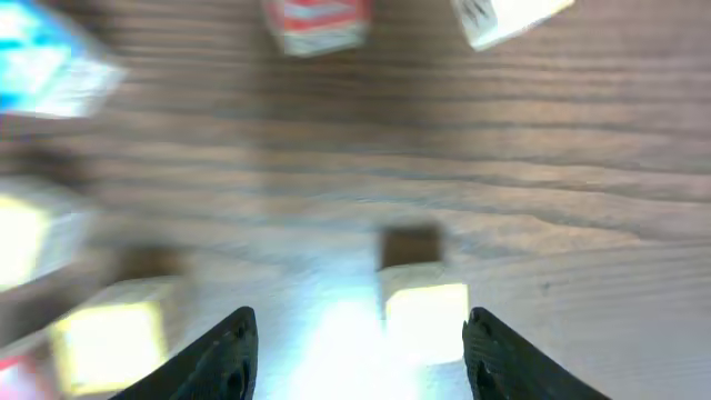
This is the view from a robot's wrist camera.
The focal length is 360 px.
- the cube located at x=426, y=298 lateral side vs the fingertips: right
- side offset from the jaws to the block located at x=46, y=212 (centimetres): 11.3 to the left
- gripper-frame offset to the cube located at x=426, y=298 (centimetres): 2.8 to the right, 2.5 down, 4.1 forward
